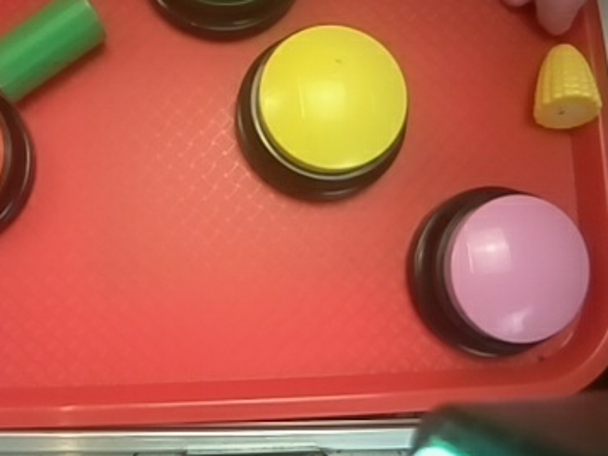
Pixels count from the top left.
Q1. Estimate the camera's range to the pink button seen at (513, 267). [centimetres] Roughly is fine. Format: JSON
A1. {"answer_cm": 32}

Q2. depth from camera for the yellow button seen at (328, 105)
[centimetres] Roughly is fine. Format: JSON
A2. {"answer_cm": 31}

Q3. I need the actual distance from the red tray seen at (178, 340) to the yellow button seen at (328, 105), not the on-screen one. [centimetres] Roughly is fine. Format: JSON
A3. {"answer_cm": 15}

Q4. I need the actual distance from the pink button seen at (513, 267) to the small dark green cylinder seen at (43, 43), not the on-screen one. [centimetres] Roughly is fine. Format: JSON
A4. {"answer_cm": 28}

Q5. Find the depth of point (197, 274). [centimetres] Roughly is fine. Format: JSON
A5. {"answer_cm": 32}

